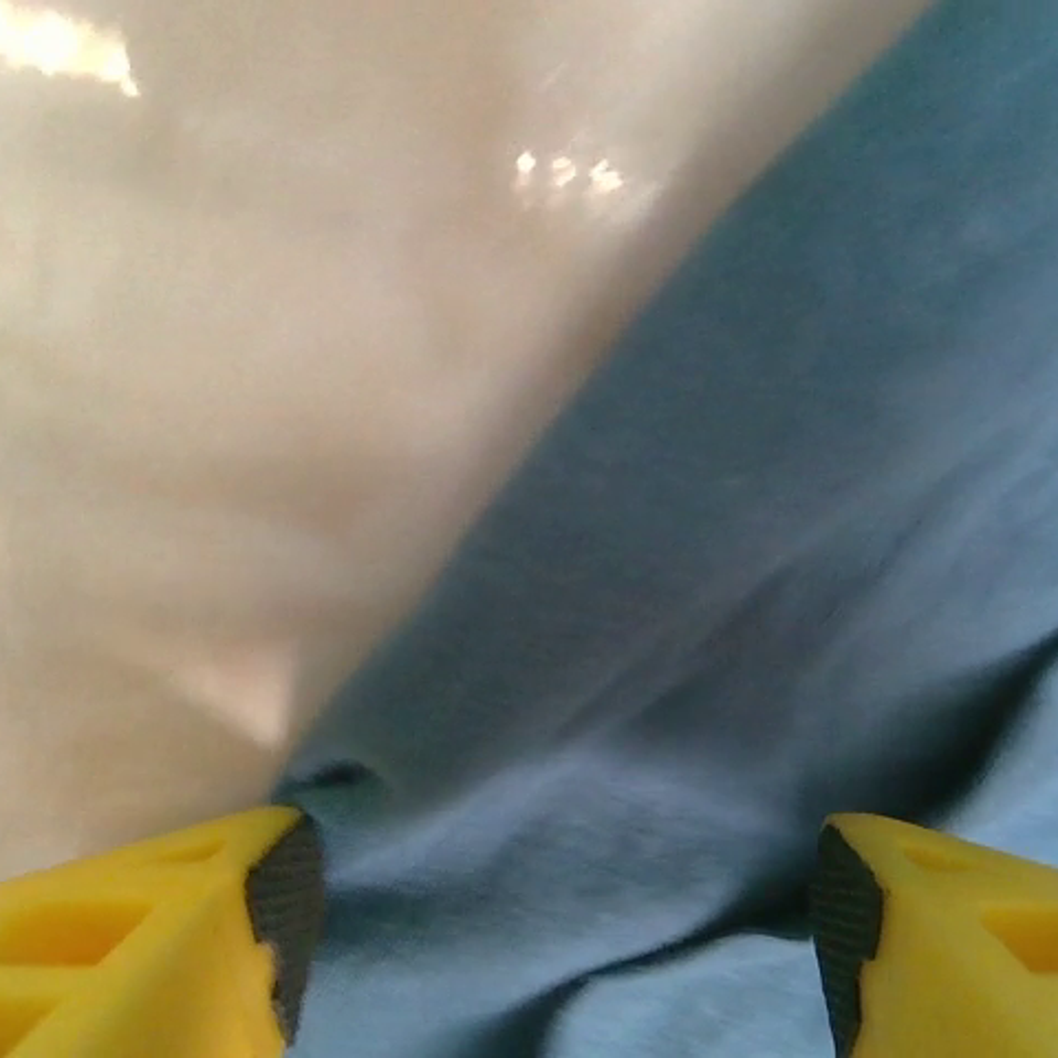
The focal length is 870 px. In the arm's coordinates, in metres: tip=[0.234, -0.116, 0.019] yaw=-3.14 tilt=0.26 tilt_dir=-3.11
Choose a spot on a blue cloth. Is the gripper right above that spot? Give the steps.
Blue cloth: pixel (895, 527)
Spot straight below the gripper: (547, 806)
Error right in the picture ≈ 0.038 m
Error up in the picture ≈ 0.033 m
Picture right, in the arm's axes = (cos(yaw), sin(yaw)) = (cos(-3.14), sin(-3.14)) = (-1.000, -0.002)
Picture up, in the arm's axes = (-sin(yaw), cos(yaw)) = (0.002, -1.000)
Move = error right * picture right + error up * picture up = 0.038 * (-1.000, -0.002) + 0.033 * (0.002, -1.000) = (-0.038, -0.033) m
Goal = tip + move = (0.234, -0.116) + (-0.038, -0.033) = (0.196, -0.149) m
Length of the move = sqrt((-0.038)^2 + (-0.033)^2) = 0.050 m
Lined up (within 0.02 m)? 0.050 >= 0.02, so no
